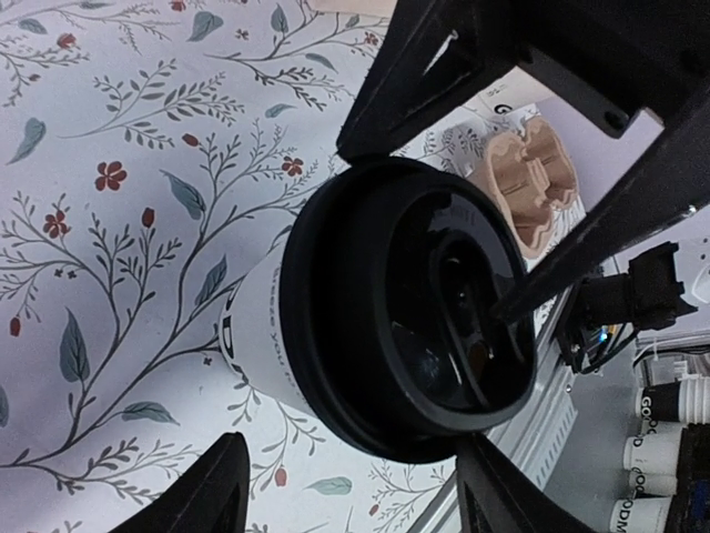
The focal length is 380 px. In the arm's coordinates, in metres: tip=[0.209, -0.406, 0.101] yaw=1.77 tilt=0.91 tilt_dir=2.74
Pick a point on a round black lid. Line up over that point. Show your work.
Round black lid: pixel (401, 258)
Going straight down, the gripper lands at: (353, 452)
Offset right in the image ≈ -0.004 m
Offset up in the image ≈ 0.048 m
Image right, in the arm's axes = (cos(yaw), sin(yaw)) = (cos(1.77), sin(1.77)) = (-0.198, 0.980)
Image up, in the arm's axes = (-sin(yaw), cos(yaw)) = (-0.980, -0.198)
Move = offset right × image right + offset up × image up = -0.004 × (-0.198, 0.980) + 0.048 × (-0.980, -0.198) = (-0.046, -0.013) m
Target = tip + move = (0.209, -0.406) + (-0.046, -0.013) = (0.163, -0.419) m
Distance to move = √((-0.046)² + (-0.013)²) = 0.048 m
Lined up before the move (within 0.02 m)? 0.048 ≥ 0.02, so no
